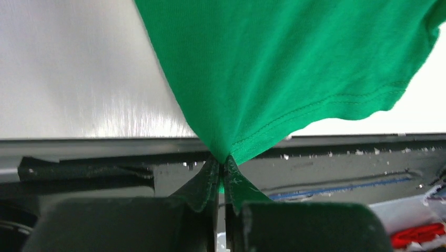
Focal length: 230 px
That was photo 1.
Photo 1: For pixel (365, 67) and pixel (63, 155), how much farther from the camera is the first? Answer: 29 mm
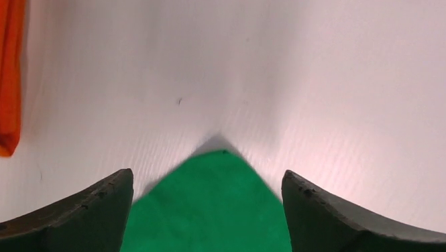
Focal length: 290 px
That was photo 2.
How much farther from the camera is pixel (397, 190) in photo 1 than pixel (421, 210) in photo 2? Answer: 110 mm
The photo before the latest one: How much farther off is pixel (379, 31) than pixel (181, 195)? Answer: 64 mm
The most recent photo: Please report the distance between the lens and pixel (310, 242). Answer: 107 mm
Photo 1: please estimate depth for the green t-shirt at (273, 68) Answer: 133 mm
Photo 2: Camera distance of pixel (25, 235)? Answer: 62 mm
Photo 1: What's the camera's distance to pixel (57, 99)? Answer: 104 mm
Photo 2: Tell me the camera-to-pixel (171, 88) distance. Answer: 184 mm
